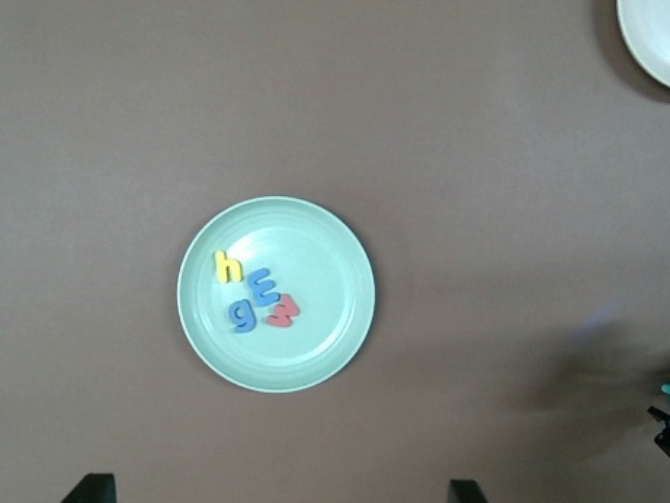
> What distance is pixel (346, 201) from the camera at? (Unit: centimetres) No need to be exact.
59 cm.
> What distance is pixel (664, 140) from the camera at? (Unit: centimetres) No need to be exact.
61 cm.
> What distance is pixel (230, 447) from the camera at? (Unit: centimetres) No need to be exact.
59 cm.
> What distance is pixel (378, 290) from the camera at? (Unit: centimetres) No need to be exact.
60 cm.
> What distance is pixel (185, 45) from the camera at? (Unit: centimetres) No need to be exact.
58 cm.
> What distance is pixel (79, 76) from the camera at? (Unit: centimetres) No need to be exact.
58 cm.
